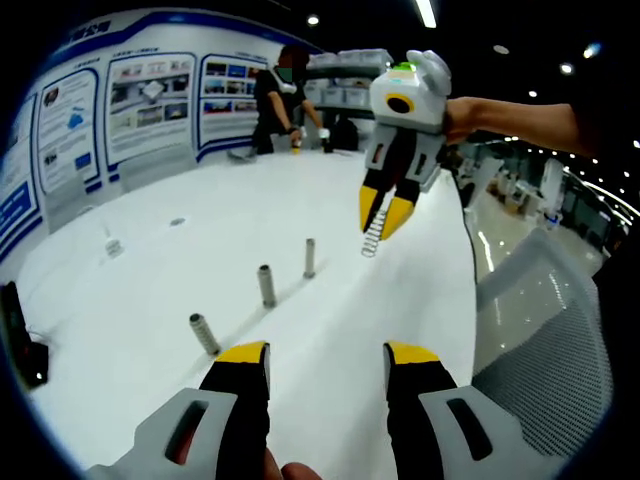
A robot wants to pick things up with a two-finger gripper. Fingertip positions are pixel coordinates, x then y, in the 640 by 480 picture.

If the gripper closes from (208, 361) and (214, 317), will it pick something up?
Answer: Yes

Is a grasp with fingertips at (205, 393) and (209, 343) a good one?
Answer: No

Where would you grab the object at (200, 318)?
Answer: [[190, 342], [222, 333]]

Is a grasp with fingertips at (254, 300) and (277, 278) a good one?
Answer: Yes

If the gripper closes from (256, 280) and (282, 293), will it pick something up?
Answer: Yes

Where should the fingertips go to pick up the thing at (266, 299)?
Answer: [[248, 287], [285, 289]]

